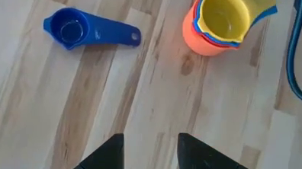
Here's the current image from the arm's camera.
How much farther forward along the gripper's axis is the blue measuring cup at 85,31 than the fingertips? 0.256 metres
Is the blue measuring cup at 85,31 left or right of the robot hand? left
